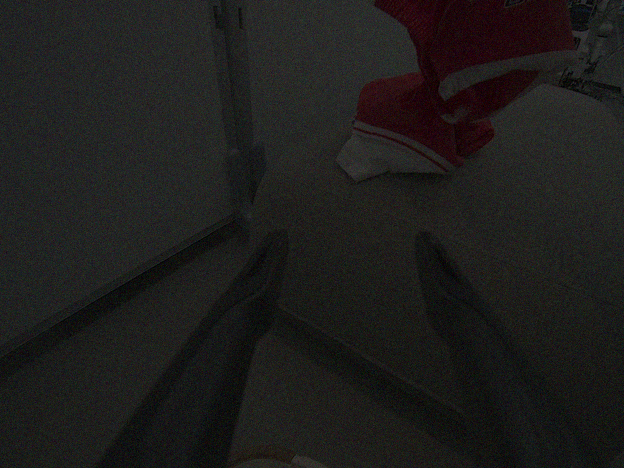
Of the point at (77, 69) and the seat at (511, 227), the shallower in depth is the seat at (511, 227).
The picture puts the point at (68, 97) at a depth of 17.3 inches.
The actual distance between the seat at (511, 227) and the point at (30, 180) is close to 24.1 inches.
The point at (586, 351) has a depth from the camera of 10.6 inches.
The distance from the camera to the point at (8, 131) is 15.9 inches.
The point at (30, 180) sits 17.5 inches from the camera.
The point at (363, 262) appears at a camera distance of 14.6 inches.
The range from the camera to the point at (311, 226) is 15.9 inches.
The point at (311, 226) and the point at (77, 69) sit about 15.2 inches from each other.
